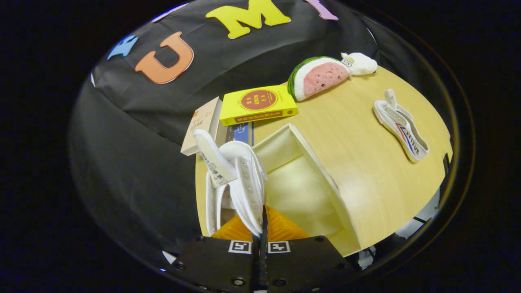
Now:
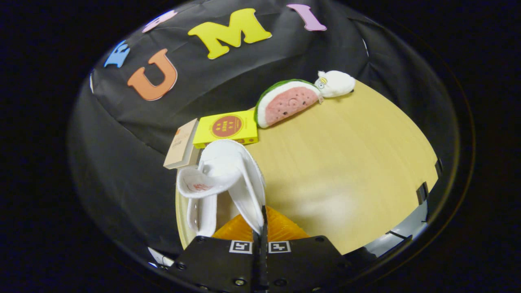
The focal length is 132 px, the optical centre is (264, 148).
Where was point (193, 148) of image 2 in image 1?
[219, 126]
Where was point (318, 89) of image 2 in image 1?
[347, 67]
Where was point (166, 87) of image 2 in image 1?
[180, 67]
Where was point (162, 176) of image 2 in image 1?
[176, 168]
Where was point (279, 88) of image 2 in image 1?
[314, 62]
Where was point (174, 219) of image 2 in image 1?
[191, 216]
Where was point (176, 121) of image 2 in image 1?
[192, 103]
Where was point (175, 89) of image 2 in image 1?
[191, 69]
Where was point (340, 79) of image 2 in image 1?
[364, 59]
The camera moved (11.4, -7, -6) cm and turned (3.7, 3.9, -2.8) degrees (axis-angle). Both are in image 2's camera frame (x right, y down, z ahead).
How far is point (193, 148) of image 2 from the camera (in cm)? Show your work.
Same point in image 1: (219, 126)
Lens distortion: too large to triangulate
Depth ≈ 49.6 cm
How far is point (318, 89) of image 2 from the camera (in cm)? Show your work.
Same point in image 1: (347, 67)
Lens distortion: too large to triangulate
Depth ≈ 46.5 cm
